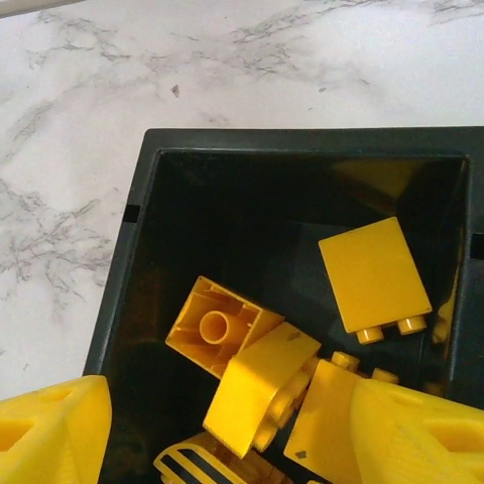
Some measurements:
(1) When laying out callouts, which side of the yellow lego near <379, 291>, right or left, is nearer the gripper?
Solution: Left
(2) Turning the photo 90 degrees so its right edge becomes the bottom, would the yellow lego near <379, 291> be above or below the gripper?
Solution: Below
